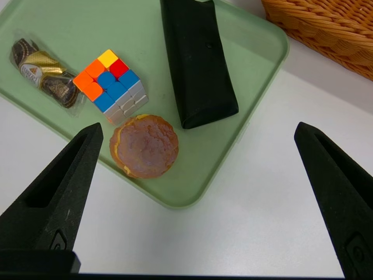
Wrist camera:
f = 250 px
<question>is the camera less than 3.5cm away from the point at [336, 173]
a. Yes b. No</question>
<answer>b</answer>
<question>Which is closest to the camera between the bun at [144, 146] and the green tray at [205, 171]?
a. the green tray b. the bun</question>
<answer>b</answer>
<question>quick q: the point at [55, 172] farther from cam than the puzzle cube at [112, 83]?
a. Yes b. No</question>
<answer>b</answer>
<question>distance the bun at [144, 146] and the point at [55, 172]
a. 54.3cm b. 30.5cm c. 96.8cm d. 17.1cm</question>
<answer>d</answer>
